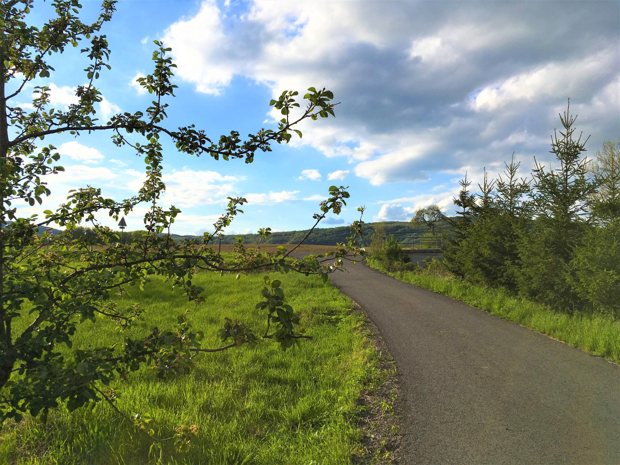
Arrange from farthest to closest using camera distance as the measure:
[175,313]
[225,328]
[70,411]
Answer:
[175,313] > [225,328] > [70,411]

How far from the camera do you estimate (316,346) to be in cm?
667

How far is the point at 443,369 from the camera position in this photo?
542 cm

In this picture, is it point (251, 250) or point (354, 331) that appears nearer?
point (251, 250)

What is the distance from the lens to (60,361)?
2338mm

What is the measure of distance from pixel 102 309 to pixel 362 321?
21.6 ft

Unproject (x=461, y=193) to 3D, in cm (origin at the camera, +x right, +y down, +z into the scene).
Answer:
(726, -185, 1603)

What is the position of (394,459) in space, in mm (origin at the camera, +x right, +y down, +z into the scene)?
(845, 2281, 3355)

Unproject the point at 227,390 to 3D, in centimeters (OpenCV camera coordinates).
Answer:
(-116, 223, 471)

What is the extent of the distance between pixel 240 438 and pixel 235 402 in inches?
31.1

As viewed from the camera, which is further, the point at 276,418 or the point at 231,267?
the point at 276,418

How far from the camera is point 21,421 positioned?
3.79 metres

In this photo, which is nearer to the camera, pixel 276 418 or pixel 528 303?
pixel 276 418

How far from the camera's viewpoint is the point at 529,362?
566 centimetres

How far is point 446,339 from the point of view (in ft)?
22.6

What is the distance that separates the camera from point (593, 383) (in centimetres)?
487

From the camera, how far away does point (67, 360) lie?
2.13 m

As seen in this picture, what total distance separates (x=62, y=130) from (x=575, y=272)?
10.1 m

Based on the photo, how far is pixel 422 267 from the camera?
21.0m

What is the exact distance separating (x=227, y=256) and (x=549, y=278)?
28.4ft

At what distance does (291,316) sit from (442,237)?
16.8 metres

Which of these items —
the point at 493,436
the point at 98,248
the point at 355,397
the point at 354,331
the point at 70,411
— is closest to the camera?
the point at 70,411

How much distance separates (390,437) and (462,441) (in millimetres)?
754
